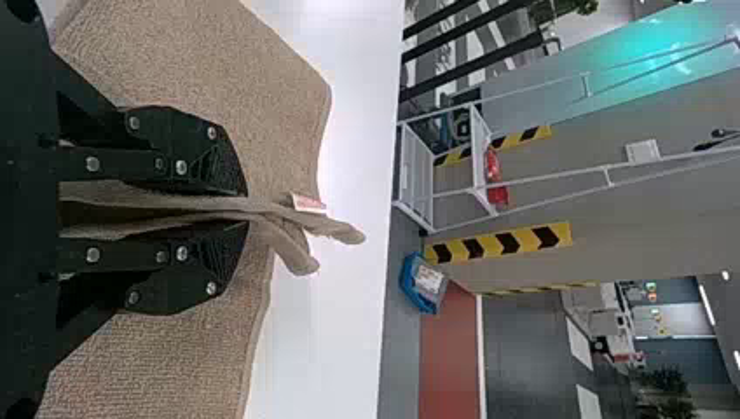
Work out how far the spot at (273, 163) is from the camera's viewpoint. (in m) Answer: roughly 0.291 m
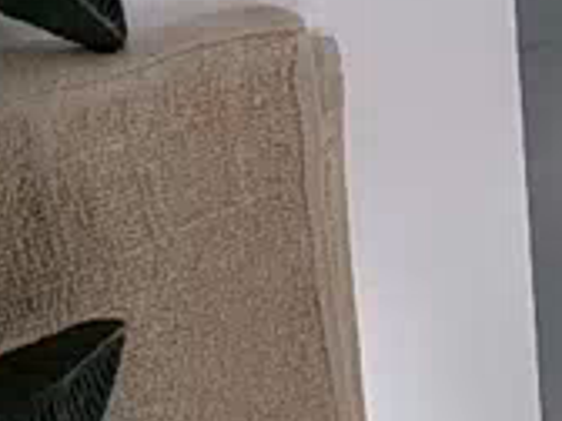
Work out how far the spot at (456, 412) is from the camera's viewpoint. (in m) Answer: roughly 0.328 m
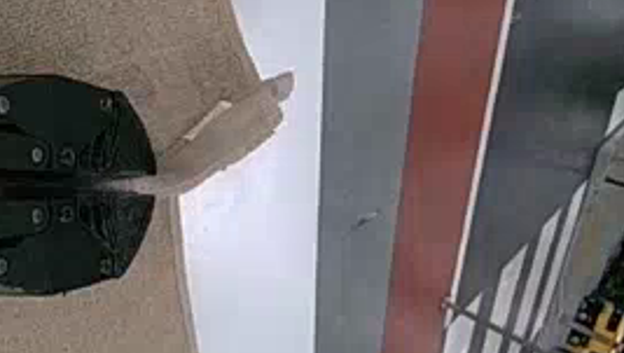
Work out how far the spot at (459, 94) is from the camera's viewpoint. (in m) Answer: roughly 2.559 m
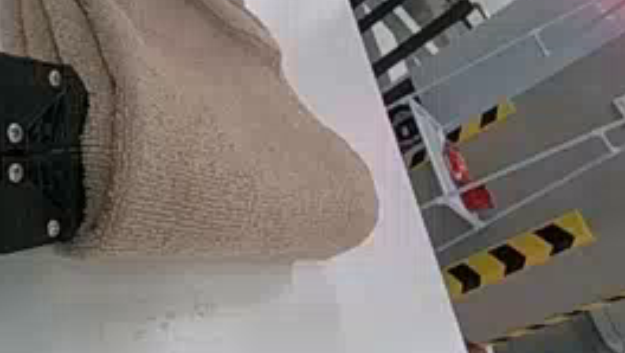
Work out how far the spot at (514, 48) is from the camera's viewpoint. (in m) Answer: roughly 2.420 m
